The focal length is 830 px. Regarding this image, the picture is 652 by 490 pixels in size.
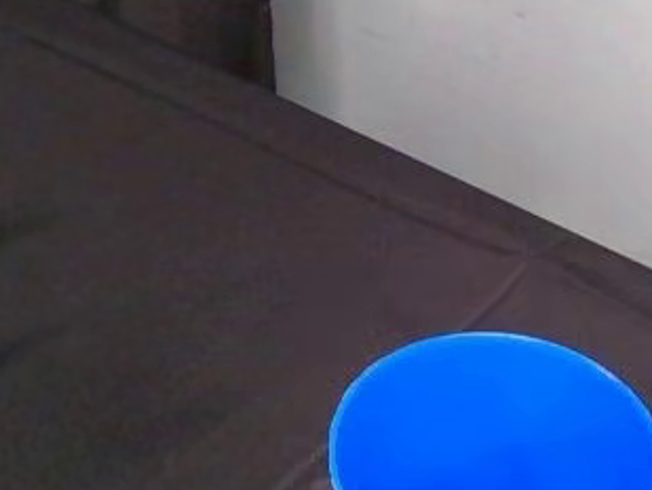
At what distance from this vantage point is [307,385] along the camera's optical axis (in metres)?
0.38

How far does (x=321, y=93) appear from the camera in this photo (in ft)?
3.30

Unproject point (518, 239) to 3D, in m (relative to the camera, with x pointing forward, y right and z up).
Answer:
(0.454, 0.107, 0.003)

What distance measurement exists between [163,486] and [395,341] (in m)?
0.12

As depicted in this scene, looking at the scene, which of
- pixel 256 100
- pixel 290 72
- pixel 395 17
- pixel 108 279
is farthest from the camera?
pixel 290 72

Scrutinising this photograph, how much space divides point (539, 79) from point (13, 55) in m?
0.44

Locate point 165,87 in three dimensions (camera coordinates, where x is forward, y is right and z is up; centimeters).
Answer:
(61.8, -11.3, 11.3)

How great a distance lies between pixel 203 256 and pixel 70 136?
0.17 metres

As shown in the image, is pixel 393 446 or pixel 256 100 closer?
pixel 393 446

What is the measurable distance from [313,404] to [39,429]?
0.12 m

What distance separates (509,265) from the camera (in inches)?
17.23

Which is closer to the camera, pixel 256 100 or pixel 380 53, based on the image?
pixel 256 100

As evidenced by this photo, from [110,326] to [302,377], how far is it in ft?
0.33

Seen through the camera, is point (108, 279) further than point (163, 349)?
Yes

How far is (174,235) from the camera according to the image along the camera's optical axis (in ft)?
1.56

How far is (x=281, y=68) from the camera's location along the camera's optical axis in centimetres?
104.3

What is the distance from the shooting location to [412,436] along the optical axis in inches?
7.06

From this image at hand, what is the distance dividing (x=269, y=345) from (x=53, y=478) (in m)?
0.11

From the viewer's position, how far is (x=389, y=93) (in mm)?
918

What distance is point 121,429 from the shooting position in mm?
366

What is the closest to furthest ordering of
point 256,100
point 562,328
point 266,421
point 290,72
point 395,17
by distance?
1. point 266,421
2. point 562,328
3. point 256,100
4. point 395,17
5. point 290,72

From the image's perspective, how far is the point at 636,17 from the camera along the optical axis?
2.134ft

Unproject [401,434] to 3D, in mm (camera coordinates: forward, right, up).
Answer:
(178, 17, -40)
